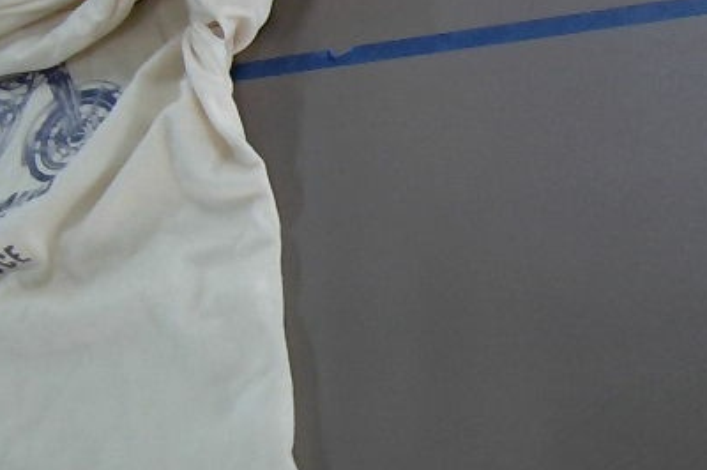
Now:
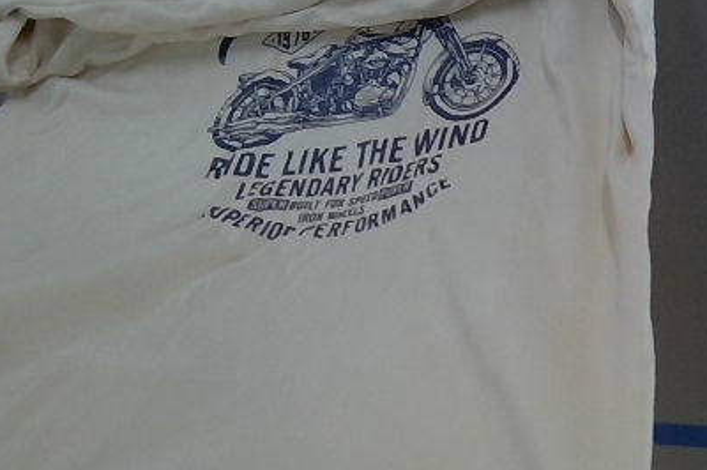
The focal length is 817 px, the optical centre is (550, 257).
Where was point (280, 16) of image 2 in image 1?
out of view
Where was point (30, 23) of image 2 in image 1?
out of view
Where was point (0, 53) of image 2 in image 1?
out of view
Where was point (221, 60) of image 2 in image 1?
out of view
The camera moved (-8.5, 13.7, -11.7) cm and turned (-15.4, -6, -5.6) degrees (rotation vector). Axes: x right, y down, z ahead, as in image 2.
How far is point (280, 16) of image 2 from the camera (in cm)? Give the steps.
Match in image 1: out of view, so can't triangulate
Depth ≈ 45.6 cm
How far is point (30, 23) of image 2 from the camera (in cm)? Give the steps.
Match in image 1: out of view, so can't triangulate
Depth ≈ 49.7 cm
